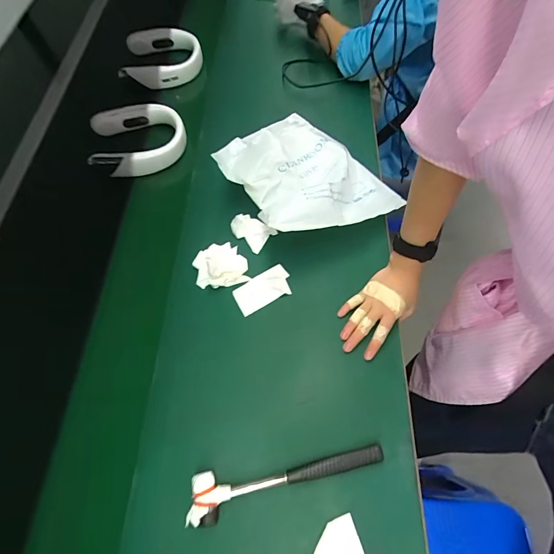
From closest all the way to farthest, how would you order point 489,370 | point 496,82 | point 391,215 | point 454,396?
point 496,82
point 489,370
point 454,396
point 391,215

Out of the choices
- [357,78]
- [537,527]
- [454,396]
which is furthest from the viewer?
[537,527]

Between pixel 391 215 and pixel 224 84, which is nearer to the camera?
pixel 391 215

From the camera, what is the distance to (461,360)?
1.457 ft

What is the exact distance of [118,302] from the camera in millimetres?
678

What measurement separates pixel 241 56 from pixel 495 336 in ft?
2.888

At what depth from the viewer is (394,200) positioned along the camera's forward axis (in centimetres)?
61.4

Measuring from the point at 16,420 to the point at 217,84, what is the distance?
91.9cm

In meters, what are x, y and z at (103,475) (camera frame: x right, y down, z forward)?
(-0.334, 0.382, 0.654)

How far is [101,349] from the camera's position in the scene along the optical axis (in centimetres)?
69.0

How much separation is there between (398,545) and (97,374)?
0.594 m

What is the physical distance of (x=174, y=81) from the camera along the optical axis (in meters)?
0.868

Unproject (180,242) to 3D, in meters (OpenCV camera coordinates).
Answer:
(-0.181, -0.065, 0.643)

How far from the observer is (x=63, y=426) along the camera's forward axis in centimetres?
65.5

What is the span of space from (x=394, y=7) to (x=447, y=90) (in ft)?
1.788

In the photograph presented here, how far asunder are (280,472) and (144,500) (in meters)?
0.178

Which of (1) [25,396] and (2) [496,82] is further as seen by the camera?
(1) [25,396]

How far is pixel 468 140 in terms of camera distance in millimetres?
244

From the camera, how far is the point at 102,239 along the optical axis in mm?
779

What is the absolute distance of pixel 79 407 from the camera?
0.672 meters

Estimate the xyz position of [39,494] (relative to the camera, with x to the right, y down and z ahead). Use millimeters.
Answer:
(-426, 389, 605)

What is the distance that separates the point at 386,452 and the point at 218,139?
3.433 feet

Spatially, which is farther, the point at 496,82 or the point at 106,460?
the point at 106,460
